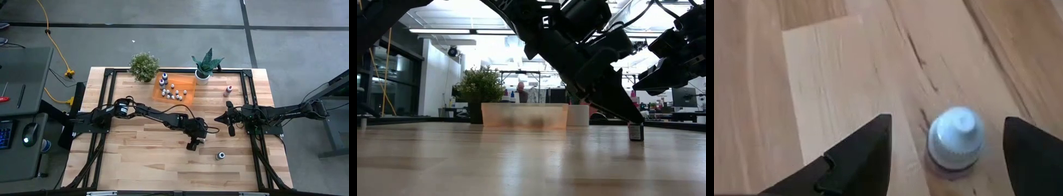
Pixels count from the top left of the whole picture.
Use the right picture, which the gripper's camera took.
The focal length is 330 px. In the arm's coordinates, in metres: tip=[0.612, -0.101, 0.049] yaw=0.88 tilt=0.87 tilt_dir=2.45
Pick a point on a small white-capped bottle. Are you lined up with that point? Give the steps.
Small white-capped bottle: pixel (954, 140)
Spot straight below the gripper: (954, 133)
Offset right in the picture ~ -0.002 m
Offset up in the picture ~ -0.010 m
Picture right, in the arm's axes = (cos(yaw), sin(yaw)) = (cos(0.88), sin(0.88)) = (0.637, 0.771)
Picture up, in the arm's axes = (-sin(yaw), cos(yaw)) = (-0.771, 0.637)
Move = offset right * picture right + offset up * picture up = -0.002 * (0.637, 0.771) + (-0.010) * (-0.771, 0.637) = (0.006, -0.008) m
New position = tip + move = (0.612, -0.101) + (0.006, -0.008) = (0.618, -0.109) m
Distance to move = sqrt(0.006**2 + (-0.008)**2) = 0.010 m
Lined up (within 0.02 m)? 0.010 < 0.02, so yes
